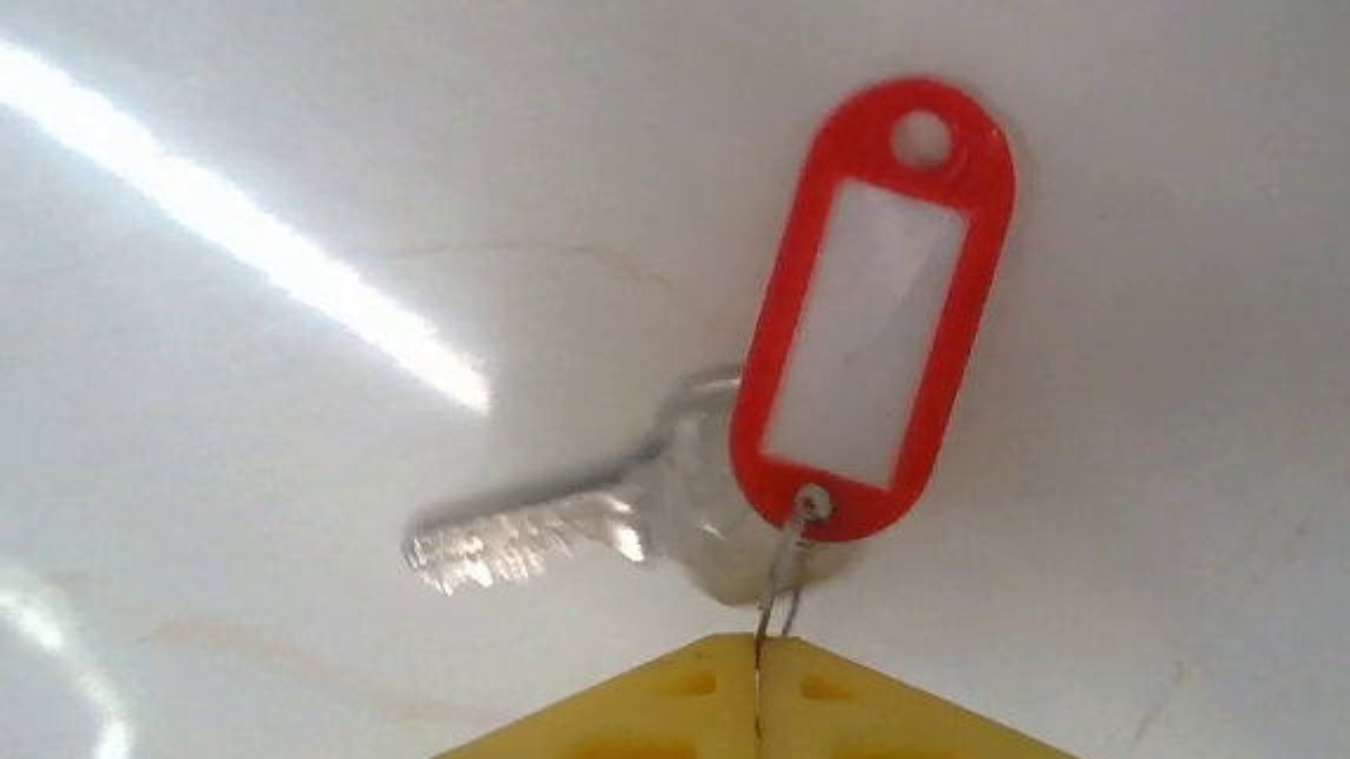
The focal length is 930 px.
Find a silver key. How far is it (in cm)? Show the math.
Pixel: (568, 524)
Edge pixels: (406, 560), (735, 485)
Size in the image = √((735 − 406)² + (560 − 485)²) = 337 px
Physical size ≈ 4.1 cm
Distance = focal length × physical size ÷ size in the image = 930 × 4.1 ÷ 337 = 11.3 cm
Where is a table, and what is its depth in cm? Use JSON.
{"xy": [1179, 69], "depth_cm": 9.7}
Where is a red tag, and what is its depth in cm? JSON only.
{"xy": [872, 317], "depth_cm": 10.2}
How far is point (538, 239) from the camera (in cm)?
10.0
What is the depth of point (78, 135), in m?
0.094
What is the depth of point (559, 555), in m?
0.114
